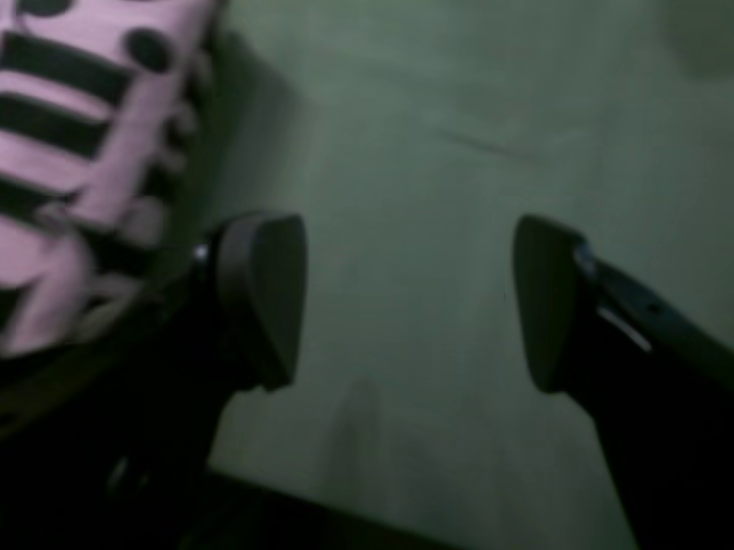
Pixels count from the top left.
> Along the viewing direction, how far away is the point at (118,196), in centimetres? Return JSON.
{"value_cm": 16.7}
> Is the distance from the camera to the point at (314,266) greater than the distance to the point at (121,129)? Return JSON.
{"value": true}
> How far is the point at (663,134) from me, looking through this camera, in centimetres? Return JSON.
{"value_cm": 19.7}
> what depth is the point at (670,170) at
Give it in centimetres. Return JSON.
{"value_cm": 19.3}
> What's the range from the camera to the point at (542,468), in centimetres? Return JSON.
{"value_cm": 17.4}
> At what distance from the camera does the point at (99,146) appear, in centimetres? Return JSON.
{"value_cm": 16.5}
